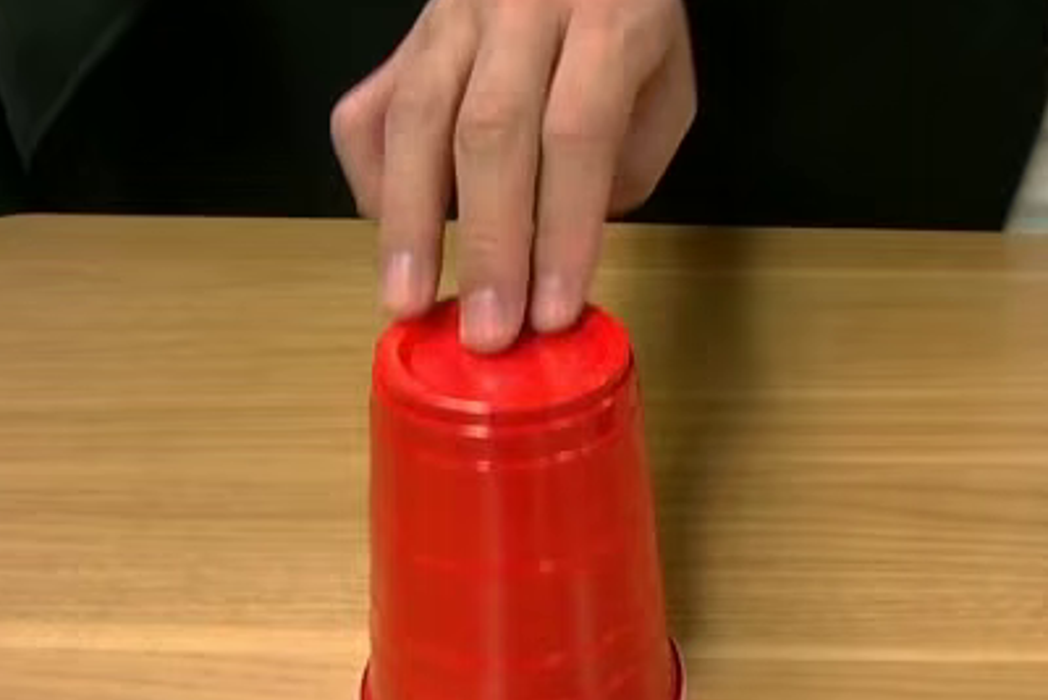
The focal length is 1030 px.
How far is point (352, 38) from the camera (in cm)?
61.1
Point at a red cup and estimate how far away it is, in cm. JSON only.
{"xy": [522, 682], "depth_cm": 25.2}
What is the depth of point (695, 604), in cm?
33.5
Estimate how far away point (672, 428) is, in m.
0.424
